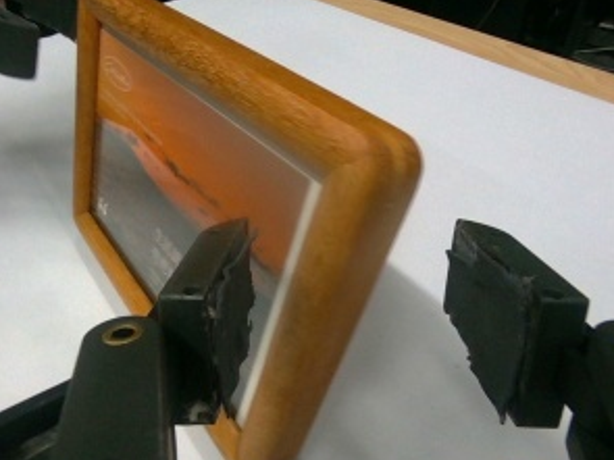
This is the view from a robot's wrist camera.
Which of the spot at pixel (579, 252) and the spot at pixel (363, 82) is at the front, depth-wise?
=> The spot at pixel (579, 252).
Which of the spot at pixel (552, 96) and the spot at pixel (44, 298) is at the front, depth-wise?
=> The spot at pixel (44, 298).
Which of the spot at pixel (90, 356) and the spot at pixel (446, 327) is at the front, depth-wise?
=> The spot at pixel (90, 356).
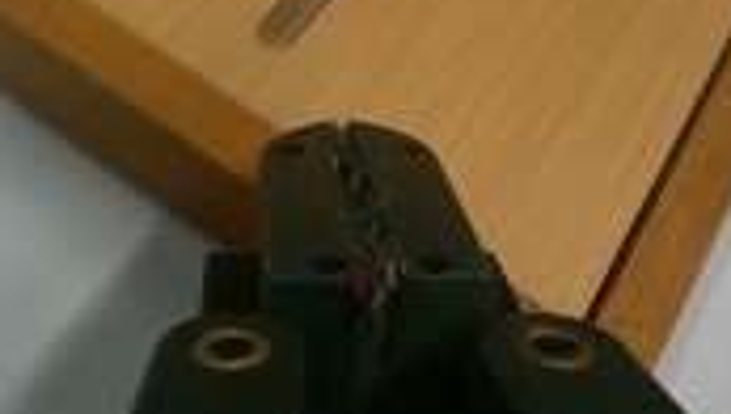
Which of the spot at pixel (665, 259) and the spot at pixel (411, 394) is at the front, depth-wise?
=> The spot at pixel (411, 394).
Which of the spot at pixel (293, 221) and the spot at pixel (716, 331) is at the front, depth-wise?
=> The spot at pixel (293, 221).
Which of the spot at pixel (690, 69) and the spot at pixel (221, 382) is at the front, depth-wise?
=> The spot at pixel (221, 382).
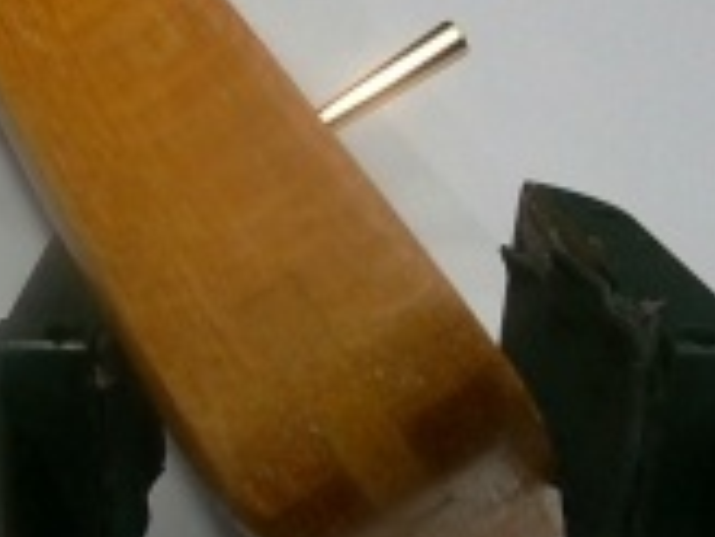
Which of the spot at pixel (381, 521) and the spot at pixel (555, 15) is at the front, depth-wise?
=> The spot at pixel (381, 521).
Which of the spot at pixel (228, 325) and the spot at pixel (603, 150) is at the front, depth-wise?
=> The spot at pixel (228, 325).
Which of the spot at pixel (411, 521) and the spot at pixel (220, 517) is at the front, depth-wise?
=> The spot at pixel (411, 521).
